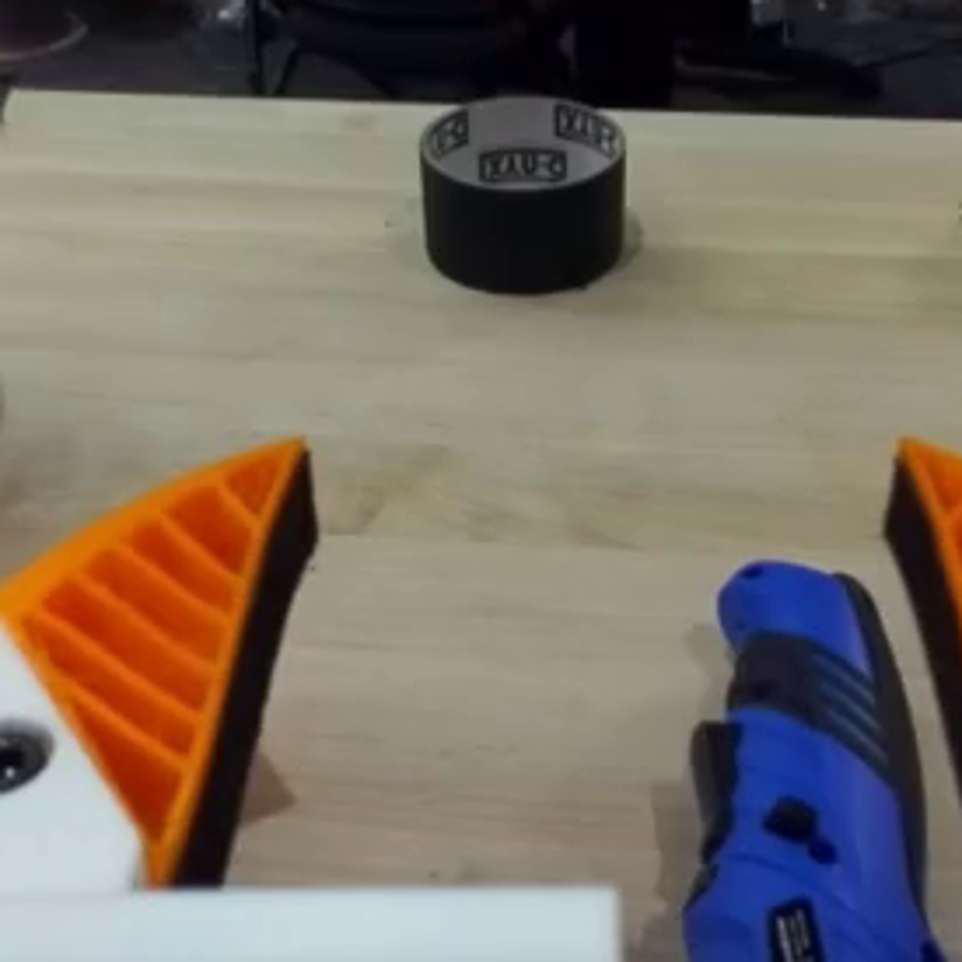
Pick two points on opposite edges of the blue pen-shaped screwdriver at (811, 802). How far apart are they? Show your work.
Real size ≈ 5.1 cm
Endpoints: (697, 802), (921, 802)
Size in pixels = 921 - 697 = 224 px
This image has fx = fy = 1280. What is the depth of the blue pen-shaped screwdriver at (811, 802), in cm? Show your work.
Depth = focal length · real size / size in pixels = 1280 · 5.1 / 224 = 29.1 cm
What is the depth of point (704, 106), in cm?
267.7
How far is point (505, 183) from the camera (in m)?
0.53
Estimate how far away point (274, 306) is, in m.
0.51
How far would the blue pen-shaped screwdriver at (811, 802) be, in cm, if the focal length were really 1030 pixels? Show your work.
Depth = focal length · real size / size in pixels = 1030 · 5.1 / 224 = 23.5 cm
